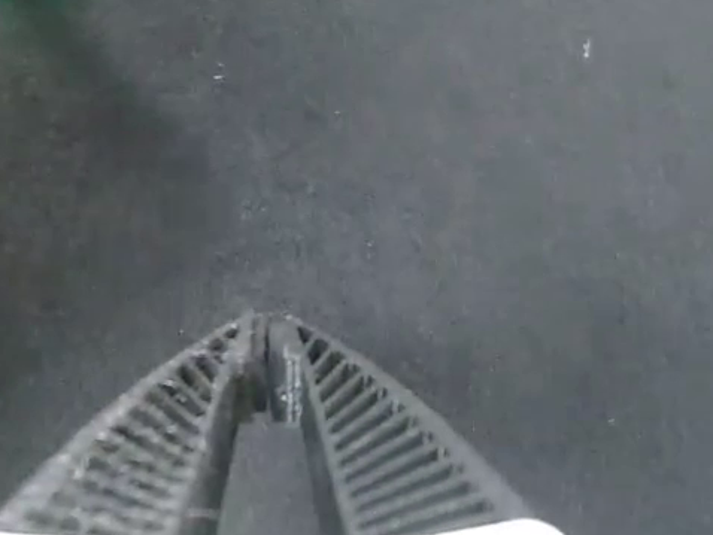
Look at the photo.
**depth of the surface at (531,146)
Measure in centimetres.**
22.5 centimetres

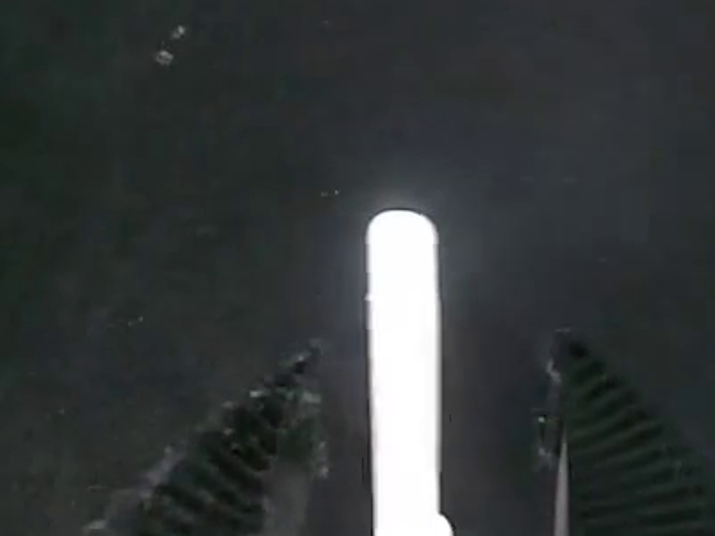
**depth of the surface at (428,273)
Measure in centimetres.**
15.8 centimetres

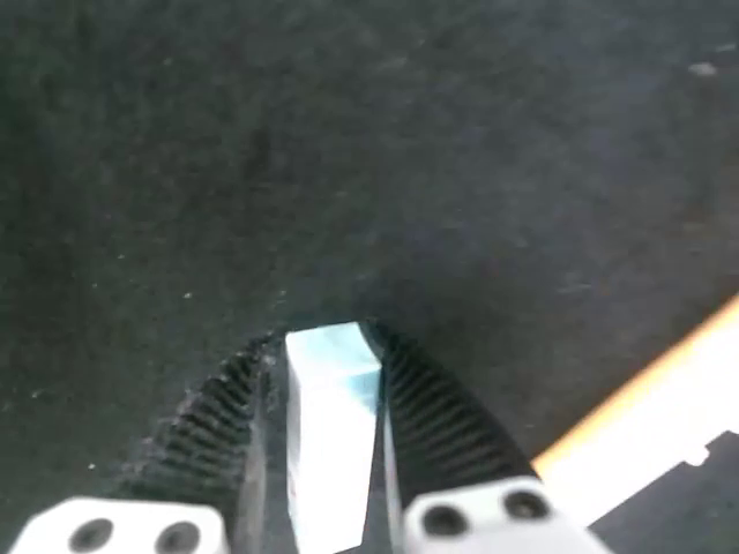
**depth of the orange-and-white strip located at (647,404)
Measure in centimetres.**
12.6 centimetres

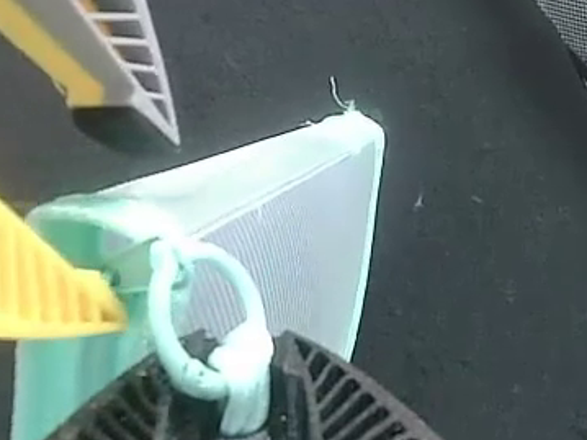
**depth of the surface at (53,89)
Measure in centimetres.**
34.1 centimetres

